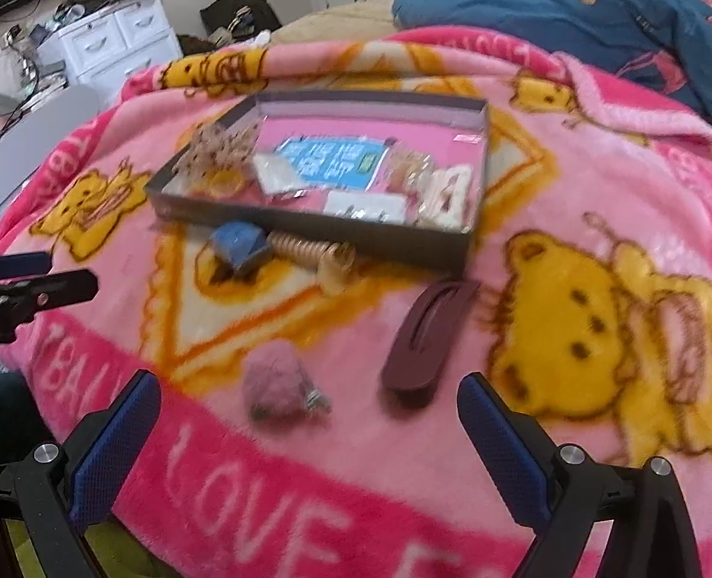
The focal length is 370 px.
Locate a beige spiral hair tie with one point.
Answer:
(316, 253)

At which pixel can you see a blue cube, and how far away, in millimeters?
(239,243), 252 millimeters

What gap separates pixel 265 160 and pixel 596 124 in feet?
1.300

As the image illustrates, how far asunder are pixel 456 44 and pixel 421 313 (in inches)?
18.87

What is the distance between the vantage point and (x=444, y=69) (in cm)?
45.2

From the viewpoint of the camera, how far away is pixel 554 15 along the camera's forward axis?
38.5 centimetres

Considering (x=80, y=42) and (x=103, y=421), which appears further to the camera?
(x=80, y=42)

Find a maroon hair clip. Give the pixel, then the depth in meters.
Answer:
[430, 342], 0.195 meters

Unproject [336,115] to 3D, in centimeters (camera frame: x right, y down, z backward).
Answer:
(-2.0, -21.5, -42.0)

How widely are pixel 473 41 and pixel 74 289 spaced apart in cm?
58.4

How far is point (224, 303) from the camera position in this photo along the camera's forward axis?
0.815 feet

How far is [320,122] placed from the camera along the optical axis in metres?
0.417

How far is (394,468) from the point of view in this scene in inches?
6.53

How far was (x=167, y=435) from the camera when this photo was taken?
0.190 m

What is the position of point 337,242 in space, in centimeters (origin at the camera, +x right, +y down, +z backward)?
(-1.3, -3.3, -26.0)

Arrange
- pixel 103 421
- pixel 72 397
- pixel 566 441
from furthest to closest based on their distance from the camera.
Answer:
pixel 72 397 > pixel 566 441 > pixel 103 421

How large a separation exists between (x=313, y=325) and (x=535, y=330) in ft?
0.460

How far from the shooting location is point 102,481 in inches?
2.52

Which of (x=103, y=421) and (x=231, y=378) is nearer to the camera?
(x=103, y=421)

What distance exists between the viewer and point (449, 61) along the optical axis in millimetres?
446
